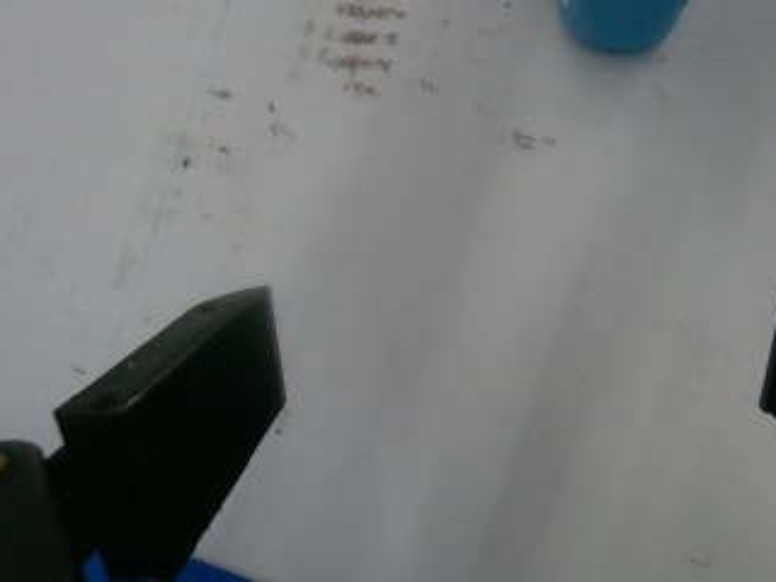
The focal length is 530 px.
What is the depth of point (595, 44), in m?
0.198
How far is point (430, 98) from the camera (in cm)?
20.8
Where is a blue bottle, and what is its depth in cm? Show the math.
Position in the image: (636, 30)
Opposite edges: (568, 26), (672, 26)
Size in pixels = 672 - 568 = 104 px
Actual size ≈ 3.7 cm
Depth = focal length · actual size / size in pixels = 530 · 3.7 / 104 = 18.9 cm
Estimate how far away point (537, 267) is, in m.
0.198
